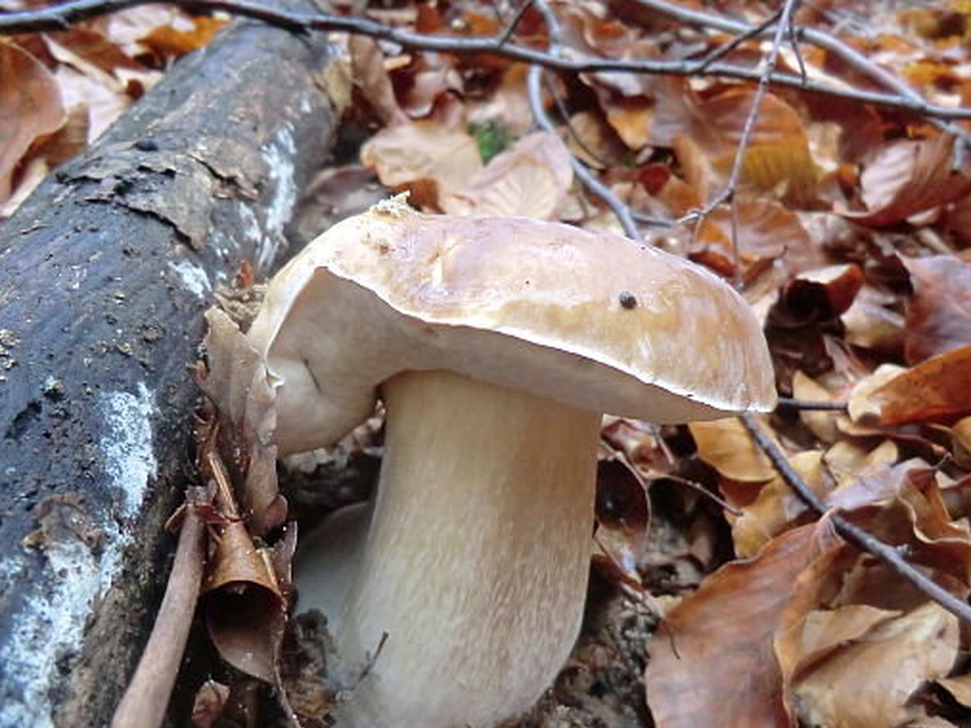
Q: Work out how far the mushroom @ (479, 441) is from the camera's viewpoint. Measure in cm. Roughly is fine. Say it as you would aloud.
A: Twenty-four centimetres
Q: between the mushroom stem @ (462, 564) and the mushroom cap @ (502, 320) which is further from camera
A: The mushroom stem
